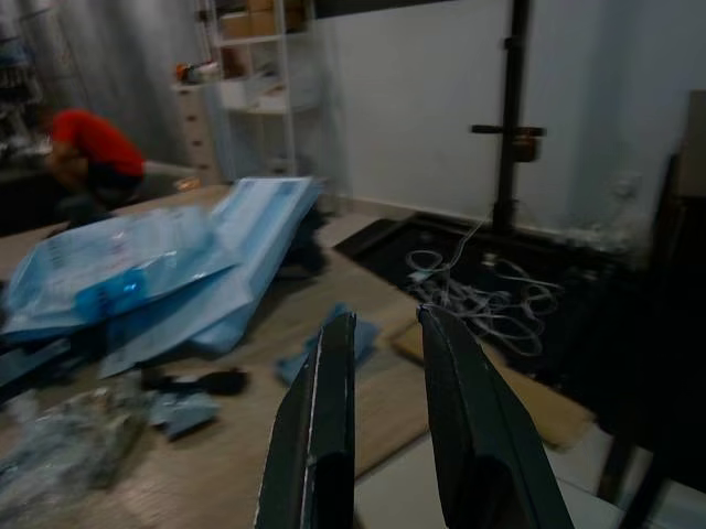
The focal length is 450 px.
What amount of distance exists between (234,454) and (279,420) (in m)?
0.24

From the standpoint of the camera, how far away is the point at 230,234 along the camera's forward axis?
436mm

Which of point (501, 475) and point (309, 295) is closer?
point (501, 475)

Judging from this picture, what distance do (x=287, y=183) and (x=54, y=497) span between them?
12.03 inches

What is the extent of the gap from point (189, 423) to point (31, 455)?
9.3 centimetres

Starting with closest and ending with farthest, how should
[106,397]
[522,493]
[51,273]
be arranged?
1. [522,493]
2. [106,397]
3. [51,273]

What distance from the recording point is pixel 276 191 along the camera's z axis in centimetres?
45.3

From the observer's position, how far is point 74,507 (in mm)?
263

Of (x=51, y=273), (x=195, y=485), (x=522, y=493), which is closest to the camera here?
(x=522, y=493)

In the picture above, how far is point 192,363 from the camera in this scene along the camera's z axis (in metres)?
0.37

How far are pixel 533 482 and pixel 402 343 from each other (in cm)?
28.8

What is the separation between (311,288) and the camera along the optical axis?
458 mm

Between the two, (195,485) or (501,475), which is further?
(195,485)

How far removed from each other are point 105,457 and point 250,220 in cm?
23.2

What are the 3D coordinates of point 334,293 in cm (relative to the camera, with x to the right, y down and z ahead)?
(-1.4, 3.0, 44.2)

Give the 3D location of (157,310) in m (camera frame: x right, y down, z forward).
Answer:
(-0.166, 0.041, 0.393)

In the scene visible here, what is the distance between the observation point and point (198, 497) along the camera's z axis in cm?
26.0

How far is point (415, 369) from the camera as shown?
33.0cm

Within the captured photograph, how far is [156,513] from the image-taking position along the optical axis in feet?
0.84

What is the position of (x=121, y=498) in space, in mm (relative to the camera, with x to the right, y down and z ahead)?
(-133, 138, 266)

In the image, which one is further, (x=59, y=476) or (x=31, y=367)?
(x=31, y=367)

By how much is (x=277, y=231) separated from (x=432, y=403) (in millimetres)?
340

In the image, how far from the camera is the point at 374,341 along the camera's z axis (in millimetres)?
355
